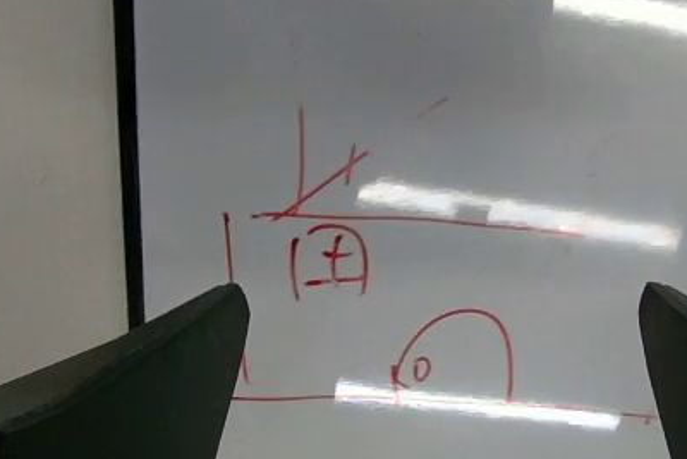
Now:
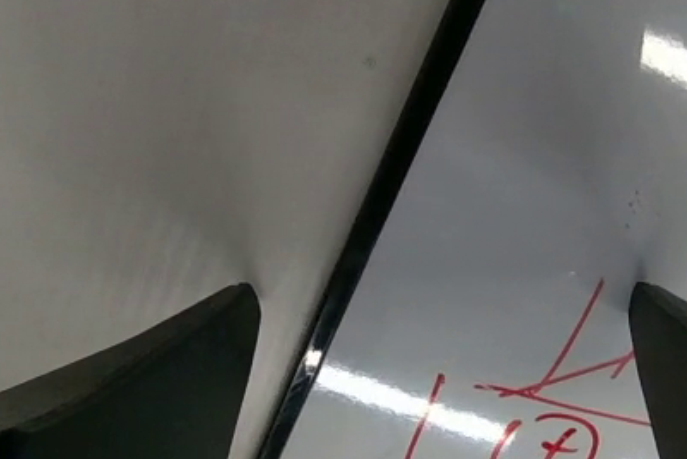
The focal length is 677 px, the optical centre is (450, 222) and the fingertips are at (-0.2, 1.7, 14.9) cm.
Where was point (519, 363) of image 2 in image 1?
[274, 189]
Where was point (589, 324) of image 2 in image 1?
[309, 144]
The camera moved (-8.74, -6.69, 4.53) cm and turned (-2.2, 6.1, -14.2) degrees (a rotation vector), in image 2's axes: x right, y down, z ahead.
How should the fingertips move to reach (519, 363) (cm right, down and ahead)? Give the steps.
In image 1: (274, 189)
Lens distortion: small
With the camera's turn undone = (274, 189) rotated by (2.2, -6.1, 14.2) degrees = (212, 109)
Shift in x = 212 − 519 = -307 px
Pixels from centre = 212 − 450 = -238 px
Depth = (focal length × move right − pixels from centre × move ahead) ÷ shift = (677 × (-8.74) − (-238) × 4.53) ÷ (-307) = (-5916.98 − (-1078.14)) ÷ (-307) = -4838.84 ÷ (-307) = 15.8 cm
Right of the camera = (x − centre x) × depth ÷ focal length = (519 − 450) × 15.8 ÷ 677 = 1.6 cm
Down from the camera = (y − centre y) × depth ÷ focal length = (363 − 222) × 15.8 ÷ 677 = 3.3 cm
Offset = (right, down, depth) − fingertips = (1.6, 3.3, 15.8) − (-0.2, 1.7, 14.9) = (1.8, 1.6, 0.9) cm
If I closed now, would that point be between the fingertips? maybe
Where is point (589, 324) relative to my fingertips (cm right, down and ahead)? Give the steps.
In image 1: (309, 144)
Lens distortion: small
With the camera's turn undone = (309, 144) rotated by (2.2, -6.1, 14.2) degrees = (259, 73)
Shift in x = 259 − 589 = -330 px
Pixels from centre = 259 − 450 = -191 px
Depth = (focal length × move right − pixels from centre × move ahead) ÷ shift = (677 × (-8.74) − (-191) × 4.53) ÷ (-330) = (-5916.98 − (-865.23)) ÷ (-330) = -5051.75 ÷ (-330) = 15.3 cm
Right of the camera = (x − centre x) × depth ÷ focal length = (589 − 450) × 15.3 ÷ 677 = 3.1 cm
Down from the camera = (y − centre y) × depth ÷ focal length = (324 − 222) × 15.3 ÷ 677 = 2.3 cm
Offset = (right, down, depth) − fingertips = (3.1, 2.3, 15.3) − (-0.2, 1.7, 14.9) = (3.3, 0.6, 0.4) cm
If I closed now, would that point be between the fingertips? maybe
